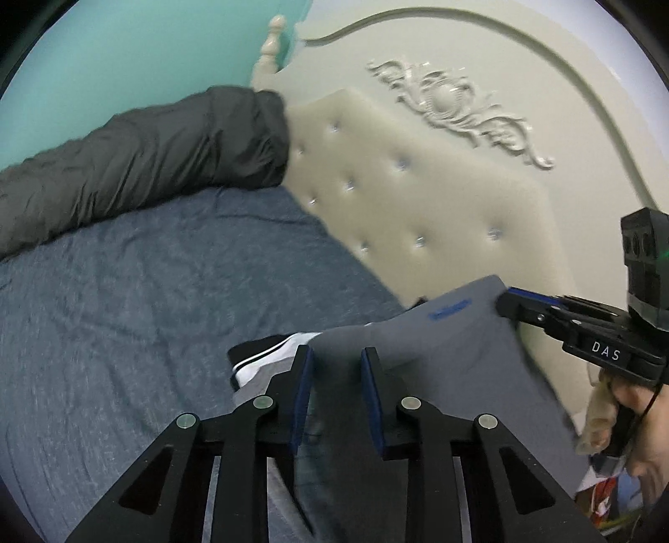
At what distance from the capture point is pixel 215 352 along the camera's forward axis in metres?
0.348

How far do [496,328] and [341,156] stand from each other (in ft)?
1.456

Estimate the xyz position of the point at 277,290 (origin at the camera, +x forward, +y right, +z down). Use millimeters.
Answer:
(447, -104, 7)

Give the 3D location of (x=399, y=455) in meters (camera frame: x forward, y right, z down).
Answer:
(0.063, 0.018, 0.049)

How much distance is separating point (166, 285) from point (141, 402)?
214 millimetres

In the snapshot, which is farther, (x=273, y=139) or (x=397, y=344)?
(x=273, y=139)

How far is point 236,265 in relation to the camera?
1.522 feet

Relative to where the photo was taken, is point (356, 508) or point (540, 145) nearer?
point (356, 508)

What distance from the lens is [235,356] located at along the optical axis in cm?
29.2

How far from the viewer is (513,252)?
29.9 centimetres

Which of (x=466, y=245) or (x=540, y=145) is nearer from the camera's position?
(x=540, y=145)

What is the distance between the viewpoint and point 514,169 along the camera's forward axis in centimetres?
26.7

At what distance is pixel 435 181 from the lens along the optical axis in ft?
1.165

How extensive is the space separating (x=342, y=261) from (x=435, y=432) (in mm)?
471

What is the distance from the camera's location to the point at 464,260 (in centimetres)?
36.3

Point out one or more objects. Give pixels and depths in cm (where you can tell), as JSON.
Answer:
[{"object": "cream tufted headboard", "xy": [417, 201], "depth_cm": 39.1}, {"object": "blue sheet", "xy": [146, 293], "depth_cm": 36.8}, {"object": "black-and-white striped garment", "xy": [267, 359]}, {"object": "dark grey rolled duvet", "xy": [146, 155], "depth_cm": 41.8}]

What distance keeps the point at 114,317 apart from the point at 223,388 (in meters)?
0.232

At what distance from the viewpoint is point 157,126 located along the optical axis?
0.432 m
